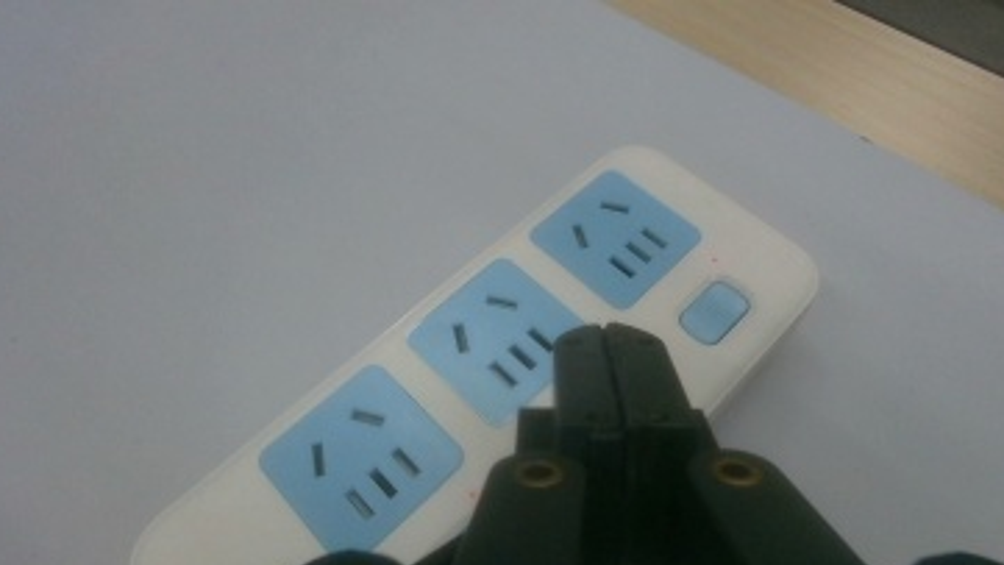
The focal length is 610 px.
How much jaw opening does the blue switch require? 1.1 centimetres.
